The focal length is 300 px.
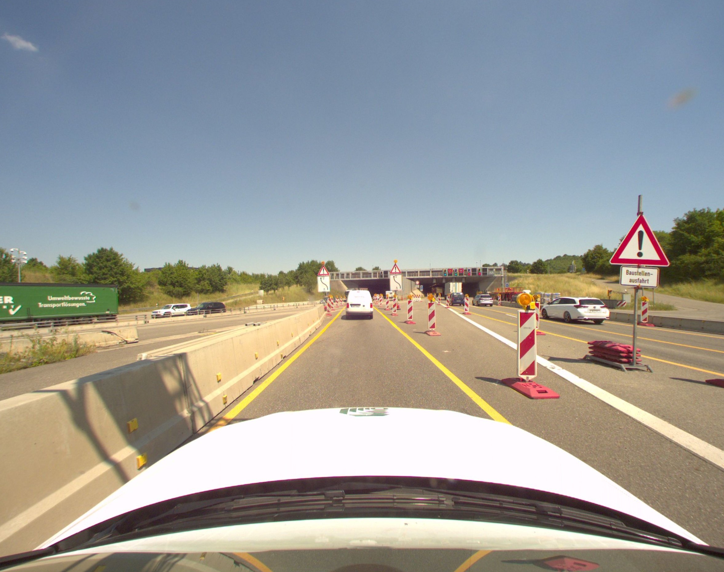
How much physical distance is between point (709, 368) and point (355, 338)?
883 cm

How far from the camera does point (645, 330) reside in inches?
527

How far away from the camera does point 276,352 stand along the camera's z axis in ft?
22.2

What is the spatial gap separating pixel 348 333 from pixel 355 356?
4.60 meters

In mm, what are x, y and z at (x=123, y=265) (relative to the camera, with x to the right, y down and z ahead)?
(-42373, -3608, 52829)

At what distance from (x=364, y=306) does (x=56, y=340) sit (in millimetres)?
13066

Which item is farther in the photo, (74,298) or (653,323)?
(74,298)

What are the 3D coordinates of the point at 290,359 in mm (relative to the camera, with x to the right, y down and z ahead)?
(-1751, 1756, 7220)

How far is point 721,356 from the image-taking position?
767cm

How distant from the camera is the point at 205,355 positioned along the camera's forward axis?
151 inches

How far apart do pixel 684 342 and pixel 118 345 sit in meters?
18.7

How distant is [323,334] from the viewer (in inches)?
470

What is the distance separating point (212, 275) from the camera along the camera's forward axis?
7670 cm

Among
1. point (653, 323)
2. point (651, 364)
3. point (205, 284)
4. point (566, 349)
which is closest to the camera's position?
point (651, 364)

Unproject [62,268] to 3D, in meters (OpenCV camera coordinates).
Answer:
(-46.63, -2.66, 46.26)

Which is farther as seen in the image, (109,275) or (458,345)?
(109,275)

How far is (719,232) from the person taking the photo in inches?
1766

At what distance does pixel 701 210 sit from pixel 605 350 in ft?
210

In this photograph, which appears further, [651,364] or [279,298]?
[279,298]

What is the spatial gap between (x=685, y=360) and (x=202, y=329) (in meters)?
17.5

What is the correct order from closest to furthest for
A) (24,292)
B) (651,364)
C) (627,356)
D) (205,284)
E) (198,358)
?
(198,358), (651,364), (627,356), (24,292), (205,284)

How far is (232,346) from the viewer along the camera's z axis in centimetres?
470

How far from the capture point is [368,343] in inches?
374
